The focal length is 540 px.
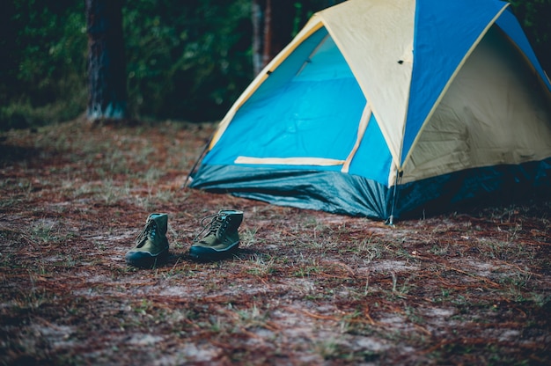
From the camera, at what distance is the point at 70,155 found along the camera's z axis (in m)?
6.35

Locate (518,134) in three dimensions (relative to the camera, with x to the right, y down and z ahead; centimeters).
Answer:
(197, -39, 434)

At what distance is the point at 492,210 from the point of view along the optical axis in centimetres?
400

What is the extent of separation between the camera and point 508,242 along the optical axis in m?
3.24

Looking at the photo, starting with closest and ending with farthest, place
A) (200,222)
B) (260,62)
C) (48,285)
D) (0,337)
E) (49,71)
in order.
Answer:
(0,337) < (48,285) < (200,222) < (260,62) < (49,71)

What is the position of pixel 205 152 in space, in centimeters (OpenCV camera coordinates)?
(-63, -27, 481)

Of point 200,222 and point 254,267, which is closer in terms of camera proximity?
point 254,267

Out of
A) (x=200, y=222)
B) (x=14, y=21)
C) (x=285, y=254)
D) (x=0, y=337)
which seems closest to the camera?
(x=0, y=337)

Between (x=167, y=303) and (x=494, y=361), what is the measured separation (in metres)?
1.27

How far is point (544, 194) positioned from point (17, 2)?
18.6ft

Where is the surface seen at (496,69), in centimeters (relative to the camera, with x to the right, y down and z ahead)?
(178, -91, 430)

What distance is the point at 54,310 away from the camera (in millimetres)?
2143

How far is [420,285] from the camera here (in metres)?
2.53

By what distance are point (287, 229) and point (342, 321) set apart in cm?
152

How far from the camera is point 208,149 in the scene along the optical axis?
477 centimetres

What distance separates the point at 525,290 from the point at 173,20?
10205 millimetres

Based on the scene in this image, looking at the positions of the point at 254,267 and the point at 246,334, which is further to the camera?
the point at 254,267

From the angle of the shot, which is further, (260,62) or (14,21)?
(260,62)

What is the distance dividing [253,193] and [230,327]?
248 centimetres

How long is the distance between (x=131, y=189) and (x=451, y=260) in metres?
2.89

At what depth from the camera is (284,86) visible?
4.69 meters

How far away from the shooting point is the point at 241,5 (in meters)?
11.4

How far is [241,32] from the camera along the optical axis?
11.2 m
